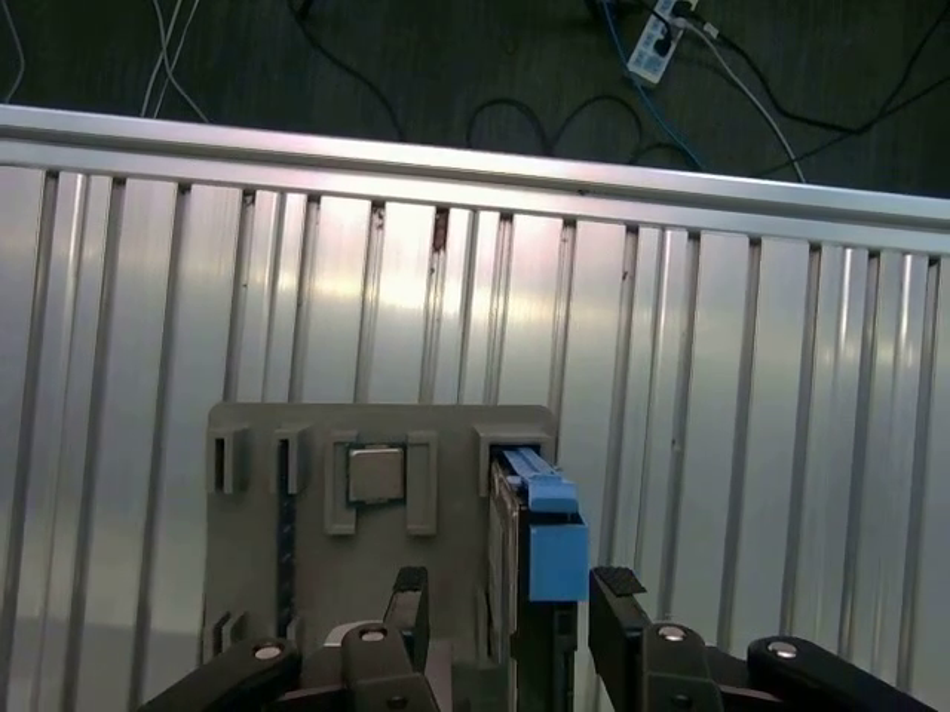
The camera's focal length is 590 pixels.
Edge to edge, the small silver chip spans 1.2 inches.
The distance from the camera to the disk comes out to 8.0 inches.
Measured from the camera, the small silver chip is 13.5 inches away.
